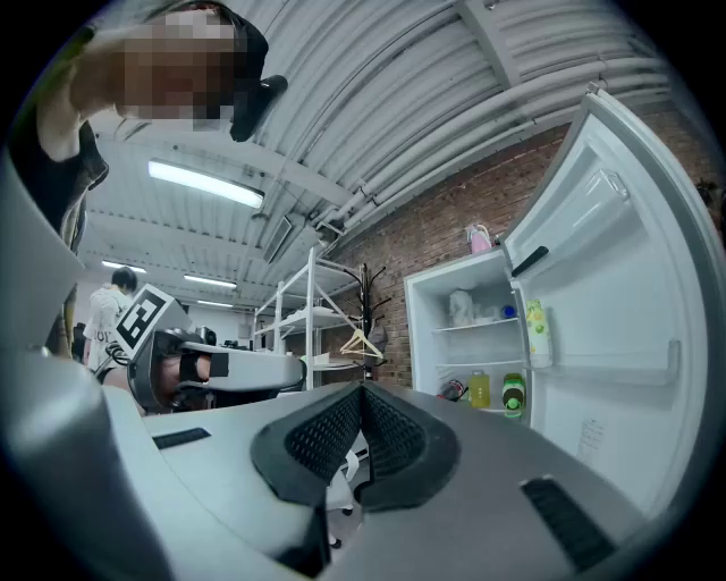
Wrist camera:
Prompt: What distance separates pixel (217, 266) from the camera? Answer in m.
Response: That's 3.52 metres.

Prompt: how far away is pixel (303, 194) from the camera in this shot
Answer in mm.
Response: That's 2034 millimetres.

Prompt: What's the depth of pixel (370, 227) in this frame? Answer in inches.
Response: 84 inches or so.

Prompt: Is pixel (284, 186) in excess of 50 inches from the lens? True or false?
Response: True.

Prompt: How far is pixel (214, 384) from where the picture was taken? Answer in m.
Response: Roughly 0.10 metres.

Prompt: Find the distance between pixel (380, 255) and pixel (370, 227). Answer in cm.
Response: About 50 centimetres.

